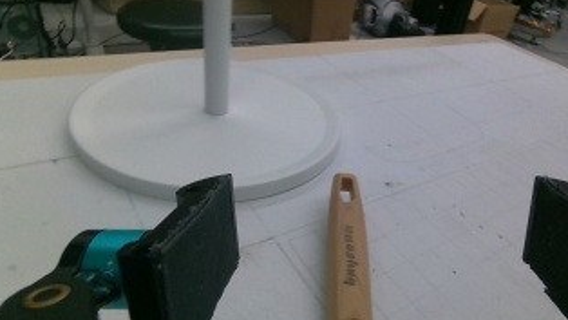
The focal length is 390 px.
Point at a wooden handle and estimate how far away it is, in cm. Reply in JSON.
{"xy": [350, 311], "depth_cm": 18.2}
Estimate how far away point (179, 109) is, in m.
0.314
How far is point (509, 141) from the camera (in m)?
0.395
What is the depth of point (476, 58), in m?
0.611
